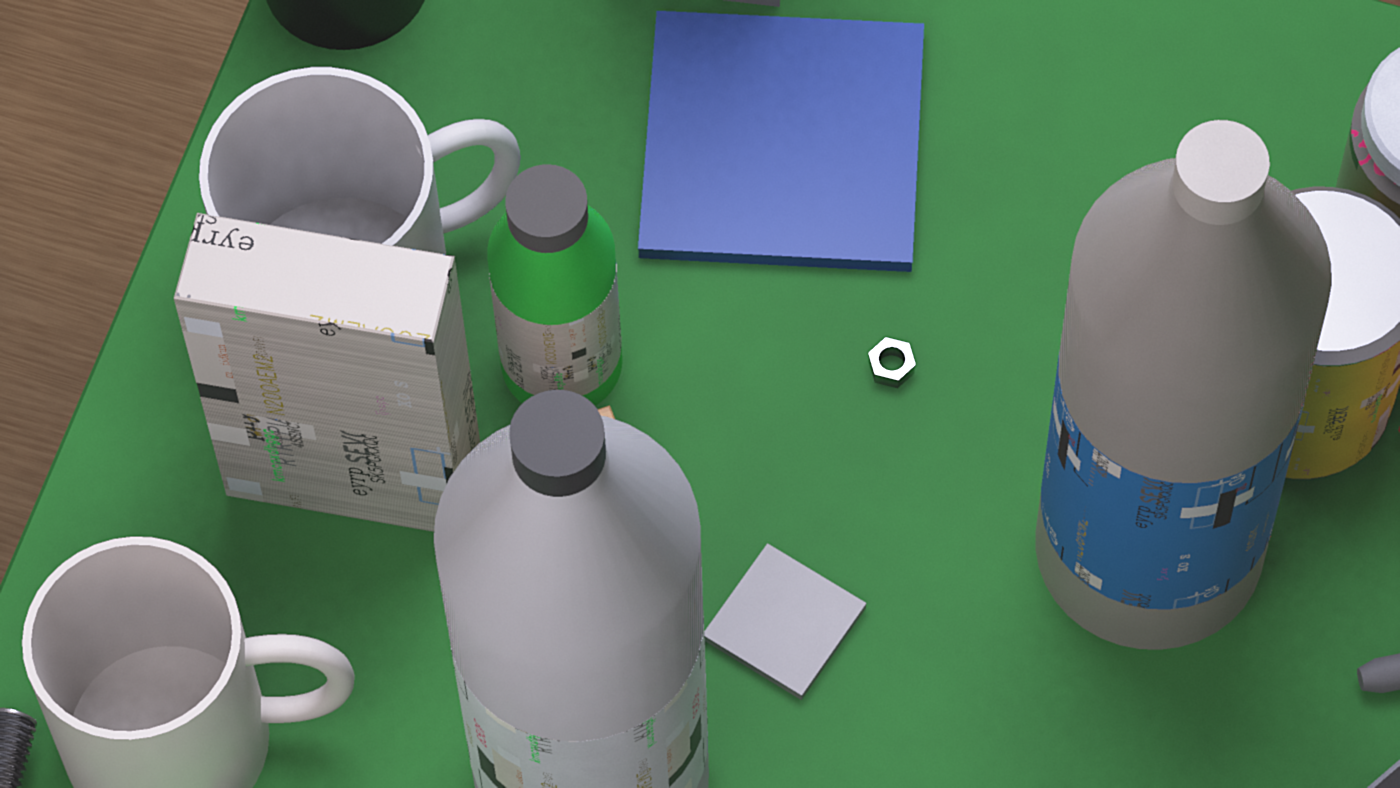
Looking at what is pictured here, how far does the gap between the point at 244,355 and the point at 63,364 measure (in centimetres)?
93.9

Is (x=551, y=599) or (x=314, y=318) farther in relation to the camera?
(x=314, y=318)

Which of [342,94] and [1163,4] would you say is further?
[1163,4]

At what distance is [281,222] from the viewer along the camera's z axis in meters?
1.799

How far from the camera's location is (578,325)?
169.7 cm

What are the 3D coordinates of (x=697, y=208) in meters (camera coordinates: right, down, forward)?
(-0.001, -0.074, 1.794)

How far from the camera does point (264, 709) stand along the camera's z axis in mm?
1683

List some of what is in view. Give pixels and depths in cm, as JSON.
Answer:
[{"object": "tile", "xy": [782, 141], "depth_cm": 180.6}, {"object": "box", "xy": [328, 368], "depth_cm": 162.5}]

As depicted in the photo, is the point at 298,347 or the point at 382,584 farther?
the point at 382,584

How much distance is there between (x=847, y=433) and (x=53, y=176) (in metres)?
0.953

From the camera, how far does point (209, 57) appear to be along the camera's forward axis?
8.635 feet

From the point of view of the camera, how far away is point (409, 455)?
1.682 m

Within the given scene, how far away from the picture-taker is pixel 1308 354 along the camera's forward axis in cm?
153.0

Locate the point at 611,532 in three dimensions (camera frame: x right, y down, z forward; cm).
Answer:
(-2.8, 4.4, 144.8)

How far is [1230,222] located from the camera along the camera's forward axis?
57.66 inches

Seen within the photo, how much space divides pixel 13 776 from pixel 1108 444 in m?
0.430

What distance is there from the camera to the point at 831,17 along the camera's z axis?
6.037 ft

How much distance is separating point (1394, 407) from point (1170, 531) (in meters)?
0.182
